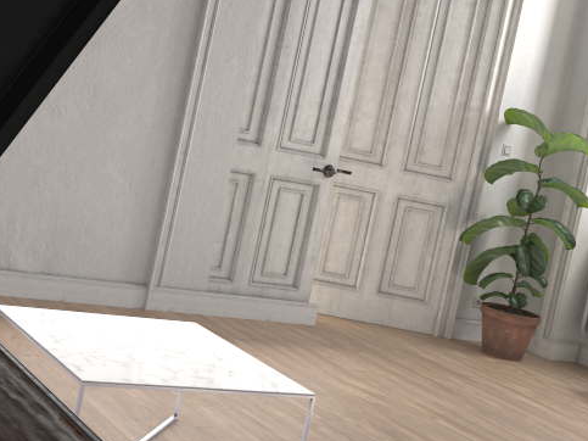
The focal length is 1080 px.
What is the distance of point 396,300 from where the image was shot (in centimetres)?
757

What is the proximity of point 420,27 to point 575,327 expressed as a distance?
7.71 ft

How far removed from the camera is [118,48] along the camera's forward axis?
5942mm

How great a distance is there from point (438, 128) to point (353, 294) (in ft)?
4.16

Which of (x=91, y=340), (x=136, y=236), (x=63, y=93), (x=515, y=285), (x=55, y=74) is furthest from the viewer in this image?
(x=515, y=285)

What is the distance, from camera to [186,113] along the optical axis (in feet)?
20.4

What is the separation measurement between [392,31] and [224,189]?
69.0 inches

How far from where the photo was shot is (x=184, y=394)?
4745mm

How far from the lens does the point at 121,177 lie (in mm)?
6107

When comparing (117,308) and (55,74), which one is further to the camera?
(117,308)

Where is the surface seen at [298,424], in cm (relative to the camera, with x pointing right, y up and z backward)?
(1, -86, -470)

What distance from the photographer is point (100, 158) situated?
237 inches

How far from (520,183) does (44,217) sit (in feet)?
11.6

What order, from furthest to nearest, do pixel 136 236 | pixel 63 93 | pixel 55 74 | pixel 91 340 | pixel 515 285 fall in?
pixel 515 285
pixel 136 236
pixel 63 93
pixel 91 340
pixel 55 74

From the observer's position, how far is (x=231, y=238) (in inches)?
262

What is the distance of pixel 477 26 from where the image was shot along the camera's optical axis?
293 inches

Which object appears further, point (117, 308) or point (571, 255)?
point (571, 255)

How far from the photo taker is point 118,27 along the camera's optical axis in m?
5.92

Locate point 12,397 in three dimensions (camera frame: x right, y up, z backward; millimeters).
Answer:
(-73, -46, -279)

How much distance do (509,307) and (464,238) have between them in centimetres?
56

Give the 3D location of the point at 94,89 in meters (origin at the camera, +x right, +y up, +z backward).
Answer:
(-1.11, 0.73, -5.91)

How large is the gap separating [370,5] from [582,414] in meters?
2.71
